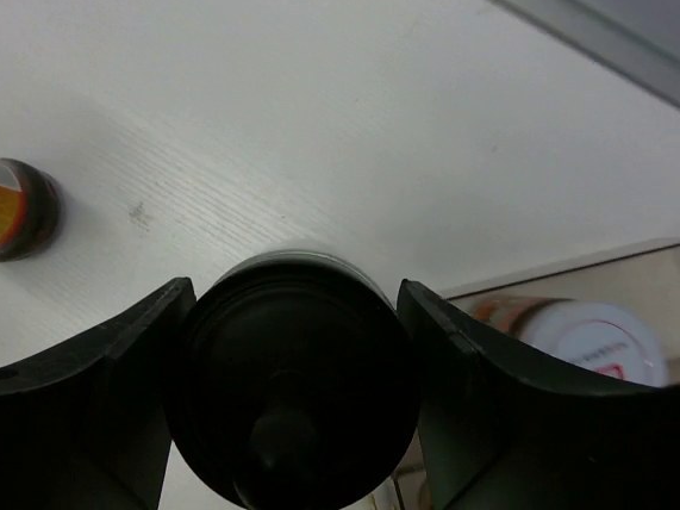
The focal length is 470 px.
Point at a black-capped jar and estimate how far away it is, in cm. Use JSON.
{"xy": [293, 380], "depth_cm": 10.0}
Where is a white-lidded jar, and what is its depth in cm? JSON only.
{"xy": [585, 337], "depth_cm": 20.4}
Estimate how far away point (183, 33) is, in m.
0.326
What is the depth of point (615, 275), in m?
0.303
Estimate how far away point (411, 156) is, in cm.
31.5
